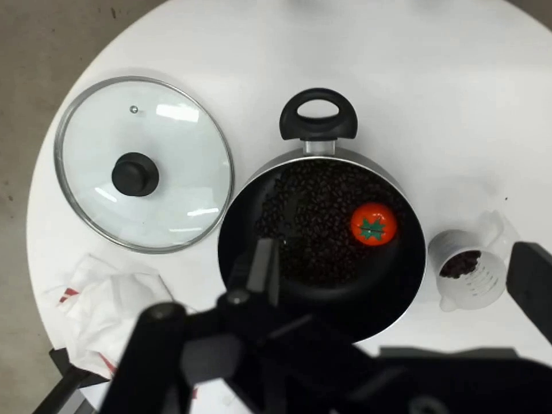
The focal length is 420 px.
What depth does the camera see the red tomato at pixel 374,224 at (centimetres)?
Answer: roughly 54.4 centimetres
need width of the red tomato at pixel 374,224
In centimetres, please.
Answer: roughly 6.1 centimetres
